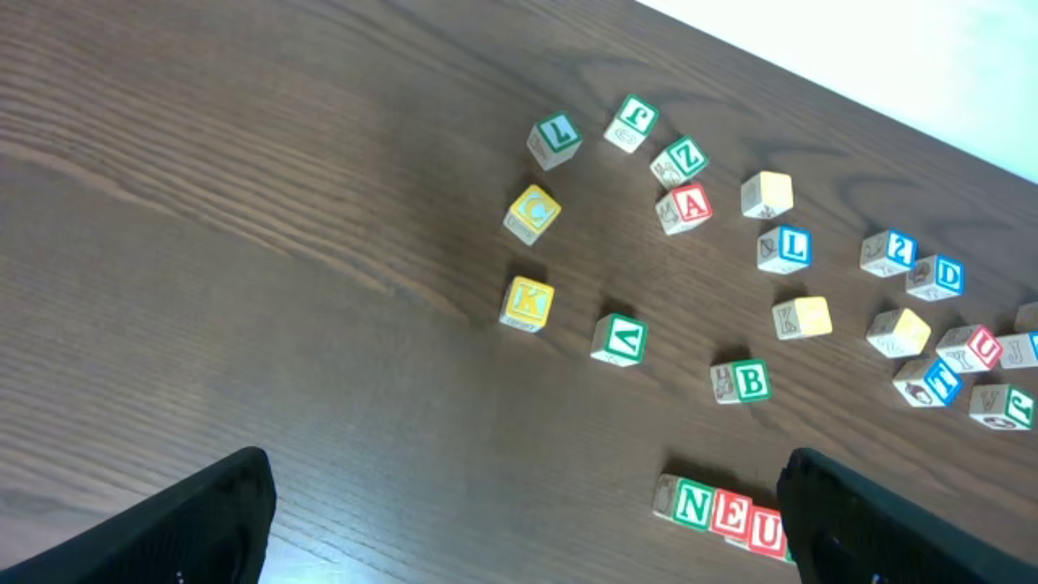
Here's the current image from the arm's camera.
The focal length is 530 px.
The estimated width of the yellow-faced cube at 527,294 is 3.4 cm.
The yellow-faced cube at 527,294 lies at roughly 37.9 cm from the camera.
